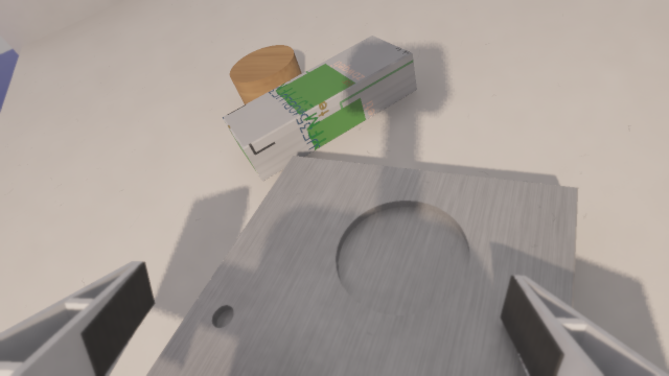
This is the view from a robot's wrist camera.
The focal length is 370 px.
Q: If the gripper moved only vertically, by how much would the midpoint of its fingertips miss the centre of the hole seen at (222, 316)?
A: 4.6 centimeters.
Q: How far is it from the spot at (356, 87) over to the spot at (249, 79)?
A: 8.0 centimeters.
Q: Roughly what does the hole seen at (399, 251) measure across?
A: 4.8 centimeters.
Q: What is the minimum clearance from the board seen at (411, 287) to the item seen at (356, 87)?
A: 1.0 centimeters.
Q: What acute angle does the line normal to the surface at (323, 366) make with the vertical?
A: 0°.
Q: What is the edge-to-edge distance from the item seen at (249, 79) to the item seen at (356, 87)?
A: 2.1 centimeters.
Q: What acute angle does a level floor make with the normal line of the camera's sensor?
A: 44°.
